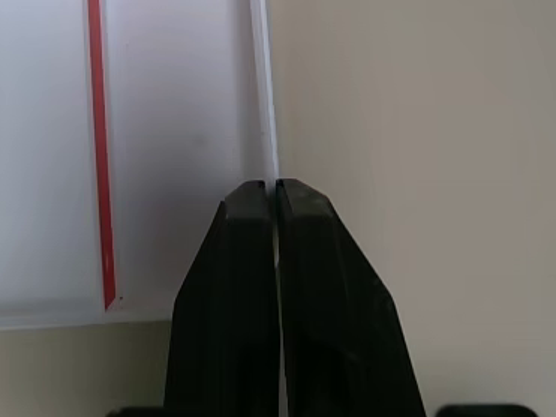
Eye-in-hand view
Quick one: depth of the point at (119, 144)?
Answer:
13.3 cm
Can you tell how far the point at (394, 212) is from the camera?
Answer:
14.3 cm
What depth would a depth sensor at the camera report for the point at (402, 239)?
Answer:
14.3 cm
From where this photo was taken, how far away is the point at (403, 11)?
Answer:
14.7 cm
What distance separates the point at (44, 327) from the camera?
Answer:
13.1 cm
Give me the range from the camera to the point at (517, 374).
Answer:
14.2 cm
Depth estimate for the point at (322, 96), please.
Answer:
14.1 cm
